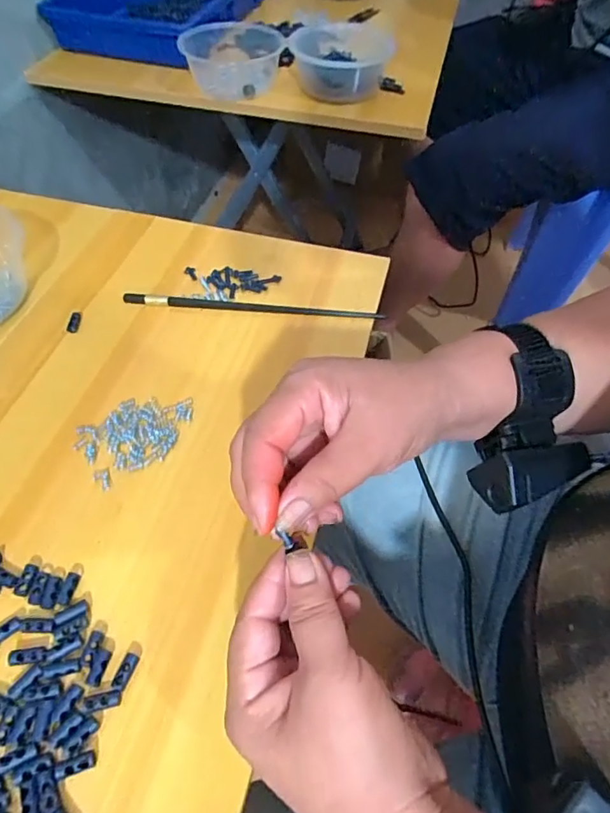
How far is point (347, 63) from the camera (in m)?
0.680
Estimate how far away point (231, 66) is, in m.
0.702
